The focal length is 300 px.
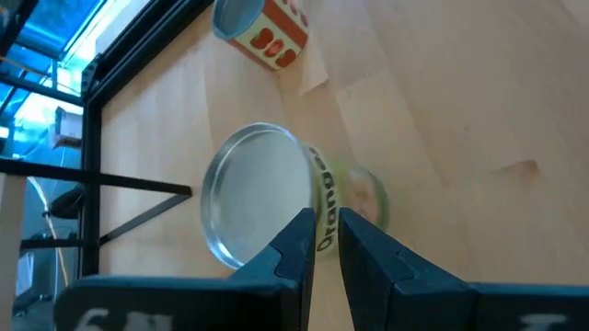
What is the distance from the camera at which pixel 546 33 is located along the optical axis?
0.539ft

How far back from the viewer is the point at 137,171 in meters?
0.392

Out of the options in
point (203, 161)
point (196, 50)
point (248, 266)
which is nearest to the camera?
point (248, 266)

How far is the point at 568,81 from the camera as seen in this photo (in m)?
0.155

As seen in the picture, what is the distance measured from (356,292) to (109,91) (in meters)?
0.518

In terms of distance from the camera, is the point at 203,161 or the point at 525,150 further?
the point at 203,161

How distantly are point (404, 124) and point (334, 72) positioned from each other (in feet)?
0.250

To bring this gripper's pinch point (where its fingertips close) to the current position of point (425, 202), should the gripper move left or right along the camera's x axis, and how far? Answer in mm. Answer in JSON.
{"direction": "right", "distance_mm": 70}

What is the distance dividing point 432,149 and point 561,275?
8.9cm

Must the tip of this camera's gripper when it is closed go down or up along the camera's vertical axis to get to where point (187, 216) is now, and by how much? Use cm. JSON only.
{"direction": "down", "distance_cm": 3.2}

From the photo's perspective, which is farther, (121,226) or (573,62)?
(121,226)

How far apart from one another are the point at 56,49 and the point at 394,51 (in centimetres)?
370.4

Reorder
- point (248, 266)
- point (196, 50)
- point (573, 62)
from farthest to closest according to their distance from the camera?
point (196, 50)
point (573, 62)
point (248, 266)

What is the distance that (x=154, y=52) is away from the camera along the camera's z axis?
1.374 ft

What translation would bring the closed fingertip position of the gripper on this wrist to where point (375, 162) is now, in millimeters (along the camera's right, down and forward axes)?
(44, -23, 98)

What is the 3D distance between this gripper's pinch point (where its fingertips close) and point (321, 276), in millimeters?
121

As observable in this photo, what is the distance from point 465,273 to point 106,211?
1.462 feet

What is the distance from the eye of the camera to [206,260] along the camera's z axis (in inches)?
11.27

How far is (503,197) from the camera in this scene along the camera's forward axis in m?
0.161

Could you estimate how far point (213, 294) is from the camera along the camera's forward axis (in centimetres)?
3.5

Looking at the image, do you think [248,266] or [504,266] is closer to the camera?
[248,266]

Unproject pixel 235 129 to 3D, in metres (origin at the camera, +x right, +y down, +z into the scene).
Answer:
(-0.062, -0.039, 0.298)

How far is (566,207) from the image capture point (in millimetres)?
146

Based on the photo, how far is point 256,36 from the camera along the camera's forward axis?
0.780 feet

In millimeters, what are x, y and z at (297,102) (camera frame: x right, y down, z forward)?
(1, -57, 259)

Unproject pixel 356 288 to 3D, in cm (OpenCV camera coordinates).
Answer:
(1.6, 3.3, 8.1)

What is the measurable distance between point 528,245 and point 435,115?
88 mm
